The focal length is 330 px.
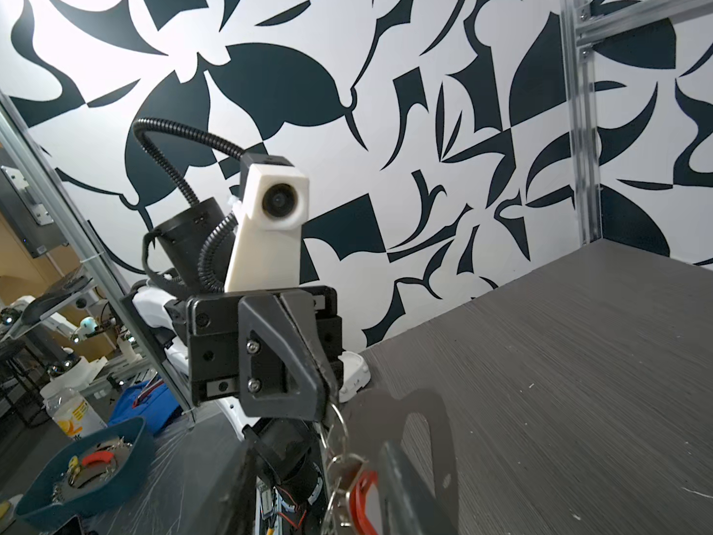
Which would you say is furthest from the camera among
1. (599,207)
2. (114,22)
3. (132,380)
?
(132,380)

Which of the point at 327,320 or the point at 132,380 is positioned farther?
the point at 132,380

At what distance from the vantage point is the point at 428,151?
0.71 m

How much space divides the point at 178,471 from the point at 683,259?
1.04 meters

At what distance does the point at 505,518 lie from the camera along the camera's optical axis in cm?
40.6

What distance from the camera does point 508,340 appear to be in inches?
25.05

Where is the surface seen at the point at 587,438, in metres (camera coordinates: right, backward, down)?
(0.289, -0.457, 0.204)

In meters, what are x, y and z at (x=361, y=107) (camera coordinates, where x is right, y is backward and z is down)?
(0.004, -0.648, -0.293)

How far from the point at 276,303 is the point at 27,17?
0.69 meters

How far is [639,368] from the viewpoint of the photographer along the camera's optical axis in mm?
517

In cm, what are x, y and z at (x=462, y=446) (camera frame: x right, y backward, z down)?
(14.8, -49.2, 24.0)

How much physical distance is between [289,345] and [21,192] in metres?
0.76

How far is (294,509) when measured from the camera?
44.7 cm

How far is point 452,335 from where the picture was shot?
0.69m

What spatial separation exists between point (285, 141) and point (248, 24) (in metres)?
0.19

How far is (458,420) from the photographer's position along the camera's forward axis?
53.0 centimetres

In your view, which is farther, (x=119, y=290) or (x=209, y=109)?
(x=119, y=290)

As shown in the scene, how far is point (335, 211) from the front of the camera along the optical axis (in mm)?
701

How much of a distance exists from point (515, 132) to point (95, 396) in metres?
1.38

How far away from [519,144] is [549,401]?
50.5cm

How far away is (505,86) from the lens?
714 mm

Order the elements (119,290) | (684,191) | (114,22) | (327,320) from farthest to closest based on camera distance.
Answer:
(684,191), (119,290), (114,22), (327,320)

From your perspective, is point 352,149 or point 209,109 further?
point 352,149
